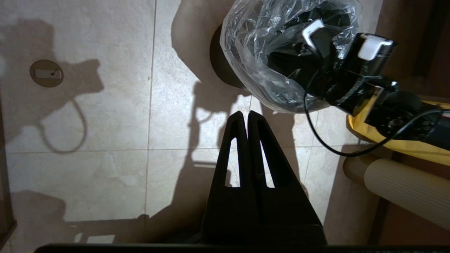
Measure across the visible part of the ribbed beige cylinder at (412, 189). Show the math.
Real span ≈ 14.6 cm
Edges: (404, 208), (422, 171)
Span in the image = √((422 - 404)² + (208 - 171)²) = 41 px
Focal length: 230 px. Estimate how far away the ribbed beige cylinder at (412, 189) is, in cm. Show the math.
Depth = focal length × real span / span in the image = 230 × 14.6 / 41 = 81.9 cm
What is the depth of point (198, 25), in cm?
61.3
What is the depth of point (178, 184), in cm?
69.6
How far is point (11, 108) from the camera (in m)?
0.496
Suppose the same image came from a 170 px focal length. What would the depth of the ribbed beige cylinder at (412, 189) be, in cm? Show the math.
Depth = focal length × real span / span in the image = 170 × 14.6 / 41 = 60.5 cm
